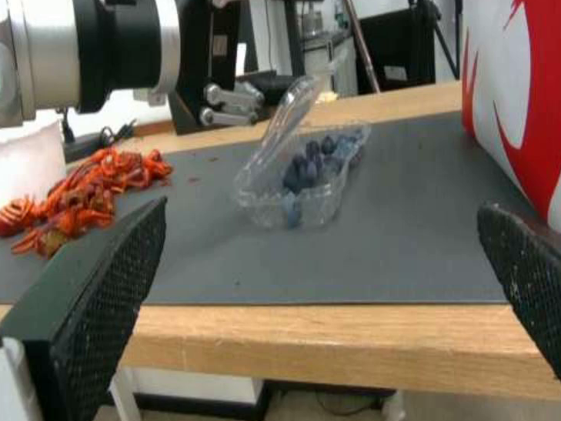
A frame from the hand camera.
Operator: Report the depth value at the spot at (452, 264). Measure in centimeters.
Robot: 24.0 cm
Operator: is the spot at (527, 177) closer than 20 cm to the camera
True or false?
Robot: false
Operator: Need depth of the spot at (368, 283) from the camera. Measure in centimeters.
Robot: 24.2 cm
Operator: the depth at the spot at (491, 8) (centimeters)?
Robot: 28.4 cm
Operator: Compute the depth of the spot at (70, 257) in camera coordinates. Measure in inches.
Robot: 3.6 in
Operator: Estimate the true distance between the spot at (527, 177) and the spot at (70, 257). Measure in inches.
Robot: 11.1 in
